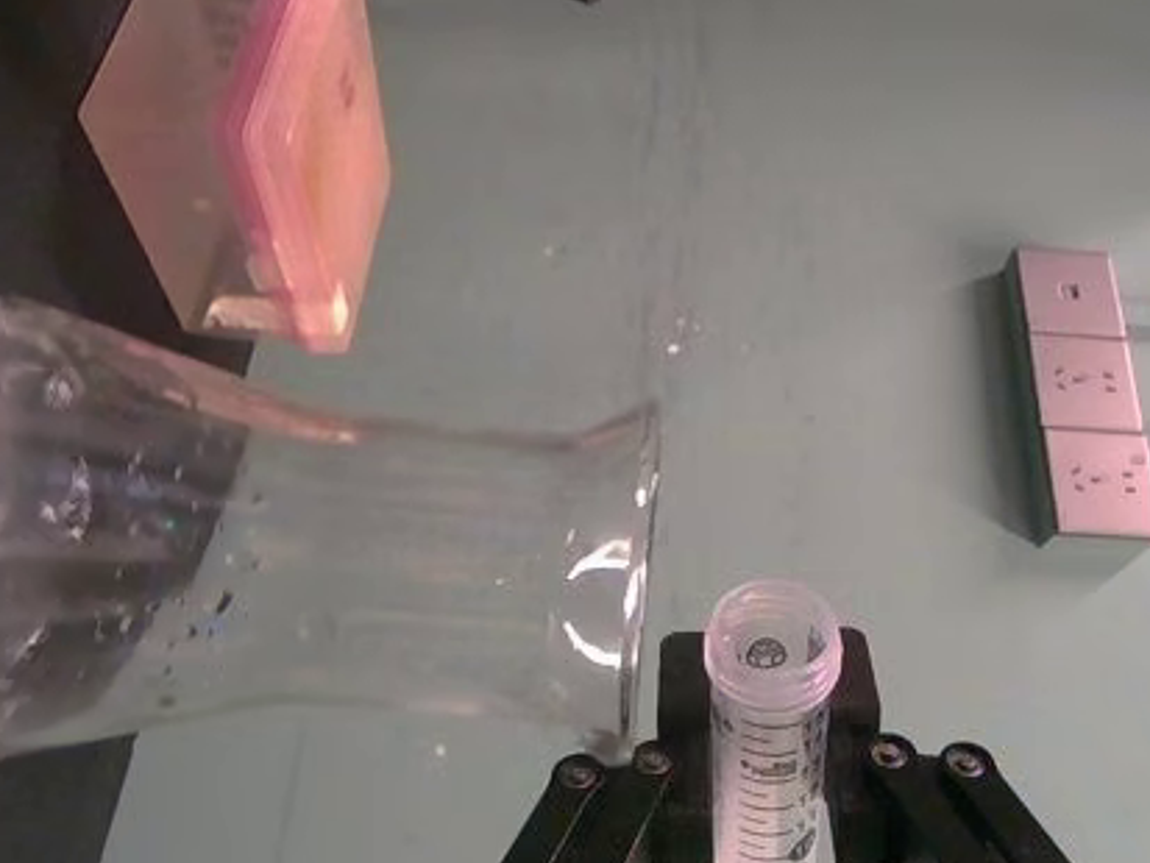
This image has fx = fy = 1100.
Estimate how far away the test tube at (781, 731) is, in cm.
14.3
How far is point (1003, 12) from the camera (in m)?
1.117
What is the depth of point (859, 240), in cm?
94.2
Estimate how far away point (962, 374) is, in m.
0.886
